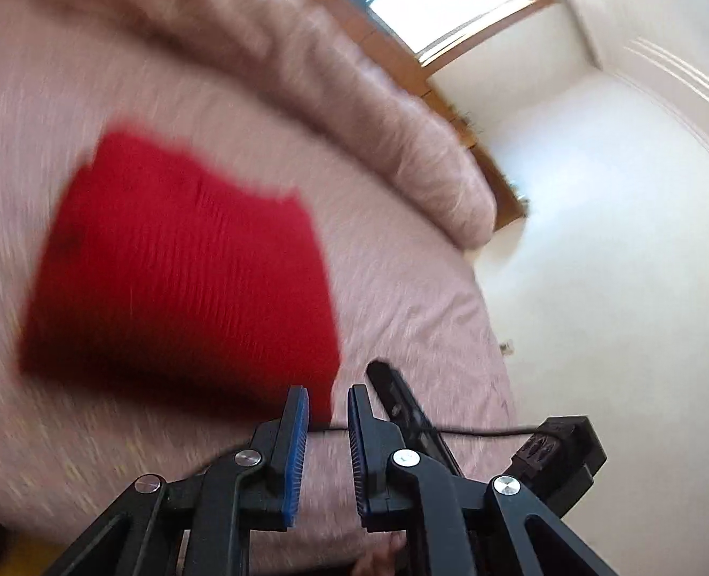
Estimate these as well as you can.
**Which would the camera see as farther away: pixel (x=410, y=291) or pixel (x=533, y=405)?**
pixel (x=533, y=405)

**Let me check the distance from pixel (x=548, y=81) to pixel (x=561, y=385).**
about 245.3cm

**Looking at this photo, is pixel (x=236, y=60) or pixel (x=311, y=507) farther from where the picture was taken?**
pixel (x=236, y=60)

